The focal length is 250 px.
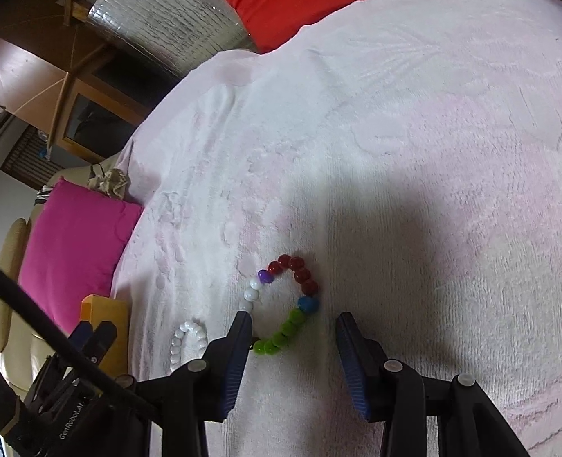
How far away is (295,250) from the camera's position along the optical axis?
0.16m

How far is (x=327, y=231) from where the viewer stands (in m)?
0.15

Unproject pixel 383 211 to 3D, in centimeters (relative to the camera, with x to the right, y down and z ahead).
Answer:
(5.6, -1.0, 13.0)

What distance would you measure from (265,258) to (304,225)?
0.120ft

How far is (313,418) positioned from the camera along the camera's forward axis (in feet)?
0.34

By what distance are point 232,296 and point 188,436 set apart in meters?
0.14

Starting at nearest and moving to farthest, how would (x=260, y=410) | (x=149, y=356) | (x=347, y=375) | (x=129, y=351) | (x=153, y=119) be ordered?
1. (x=347, y=375)
2. (x=260, y=410)
3. (x=149, y=356)
4. (x=129, y=351)
5. (x=153, y=119)

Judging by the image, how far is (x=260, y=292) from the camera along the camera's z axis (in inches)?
6.47

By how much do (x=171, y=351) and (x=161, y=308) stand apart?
62 millimetres

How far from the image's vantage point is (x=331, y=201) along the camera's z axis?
15.4 centimetres

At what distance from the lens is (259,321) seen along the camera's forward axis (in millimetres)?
155

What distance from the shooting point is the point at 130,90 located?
700 millimetres

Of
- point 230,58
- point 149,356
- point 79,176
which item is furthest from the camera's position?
point 79,176

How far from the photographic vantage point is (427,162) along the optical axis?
0.399ft

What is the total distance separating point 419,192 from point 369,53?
18.5cm

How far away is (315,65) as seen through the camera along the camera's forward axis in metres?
0.26

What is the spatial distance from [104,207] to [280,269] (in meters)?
0.55

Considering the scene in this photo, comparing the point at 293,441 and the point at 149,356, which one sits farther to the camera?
the point at 149,356

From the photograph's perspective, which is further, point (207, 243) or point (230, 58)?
point (230, 58)

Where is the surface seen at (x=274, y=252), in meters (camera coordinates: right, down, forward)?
(-0.005, 0.016, 0.170)

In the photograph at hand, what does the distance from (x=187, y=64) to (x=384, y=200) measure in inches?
39.04

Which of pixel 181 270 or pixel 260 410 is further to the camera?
pixel 181 270

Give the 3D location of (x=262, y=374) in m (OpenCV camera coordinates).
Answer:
(-0.012, 0.089, 0.137)
